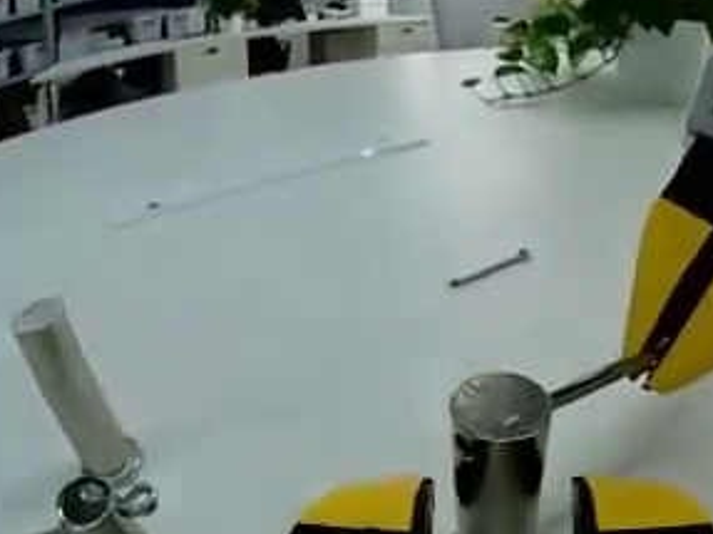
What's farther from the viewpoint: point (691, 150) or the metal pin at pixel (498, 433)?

Point (691, 150) is farther.

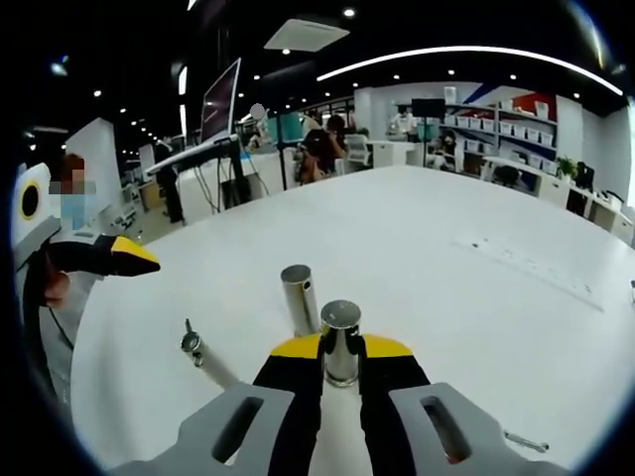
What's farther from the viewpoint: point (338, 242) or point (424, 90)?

Point (424, 90) is farther.

